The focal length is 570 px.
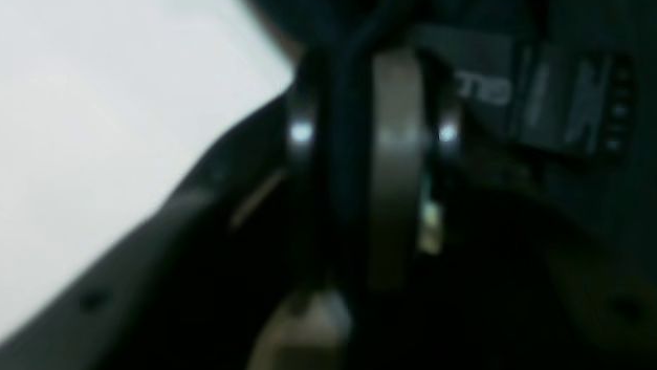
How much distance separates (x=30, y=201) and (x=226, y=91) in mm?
44

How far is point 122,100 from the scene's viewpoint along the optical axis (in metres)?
0.119

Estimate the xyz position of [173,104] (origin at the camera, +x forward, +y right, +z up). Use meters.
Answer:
(0.124, -0.033, 0.018)

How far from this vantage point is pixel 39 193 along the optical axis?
0.114 metres

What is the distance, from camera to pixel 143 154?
0.122 metres

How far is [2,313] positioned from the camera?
0.378 feet

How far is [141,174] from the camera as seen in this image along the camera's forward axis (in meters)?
0.123

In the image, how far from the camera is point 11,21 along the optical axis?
107 mm

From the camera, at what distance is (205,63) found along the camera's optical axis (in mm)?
125

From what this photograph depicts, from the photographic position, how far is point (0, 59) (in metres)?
0.107

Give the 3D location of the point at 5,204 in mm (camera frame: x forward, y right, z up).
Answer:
(111, -60, -3)

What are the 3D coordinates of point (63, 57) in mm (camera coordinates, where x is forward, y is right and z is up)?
(113, -52, 25)

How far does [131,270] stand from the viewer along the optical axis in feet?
0.222
